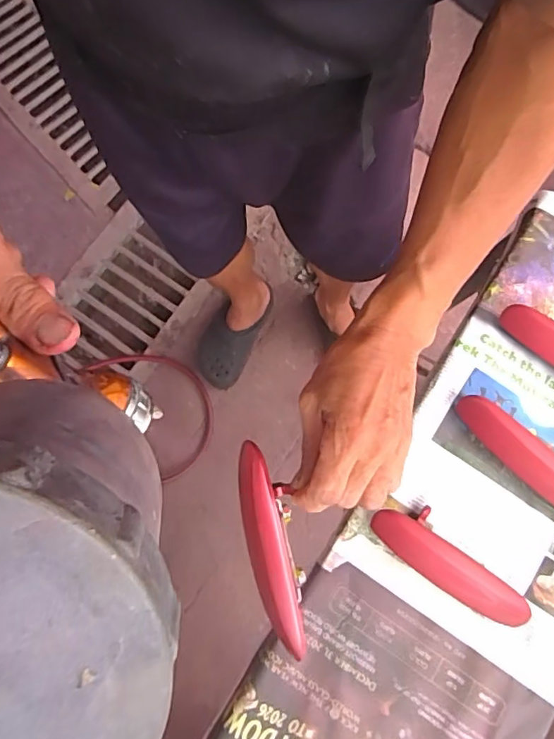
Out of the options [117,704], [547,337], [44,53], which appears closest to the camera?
[117,704]

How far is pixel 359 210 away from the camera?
1.995 ft

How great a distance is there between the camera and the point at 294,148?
50.0cm

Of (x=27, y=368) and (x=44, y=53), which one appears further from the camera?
(x=44, y=53)

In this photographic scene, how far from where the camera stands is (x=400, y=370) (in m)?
0.386

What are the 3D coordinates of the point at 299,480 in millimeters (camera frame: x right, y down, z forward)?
(17, 80, 402)

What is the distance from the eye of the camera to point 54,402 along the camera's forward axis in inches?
6.99

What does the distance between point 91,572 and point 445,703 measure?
525 mm

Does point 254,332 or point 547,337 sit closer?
point 547,337

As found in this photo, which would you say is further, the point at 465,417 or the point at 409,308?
the point at 465,417

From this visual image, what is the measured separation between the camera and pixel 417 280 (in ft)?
1.173

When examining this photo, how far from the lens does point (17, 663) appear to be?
117 mm

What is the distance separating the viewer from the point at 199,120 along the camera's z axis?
44.5 cm

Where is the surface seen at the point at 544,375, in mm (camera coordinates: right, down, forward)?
(288, 6, 570)

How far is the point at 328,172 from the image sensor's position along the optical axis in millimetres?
538

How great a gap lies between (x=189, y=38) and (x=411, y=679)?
1.837 feet

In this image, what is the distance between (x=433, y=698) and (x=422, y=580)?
0.342 feet

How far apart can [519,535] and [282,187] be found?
0.431m

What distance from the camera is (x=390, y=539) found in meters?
0.529

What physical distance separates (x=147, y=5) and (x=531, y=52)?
21.3 cm

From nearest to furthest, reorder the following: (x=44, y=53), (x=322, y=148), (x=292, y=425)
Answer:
(x=322, y=148) < (x=292, y=425) < (x=44, y=53)

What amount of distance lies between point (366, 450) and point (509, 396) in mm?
273

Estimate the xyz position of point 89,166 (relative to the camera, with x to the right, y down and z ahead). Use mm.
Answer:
(-501, -546, 1418)
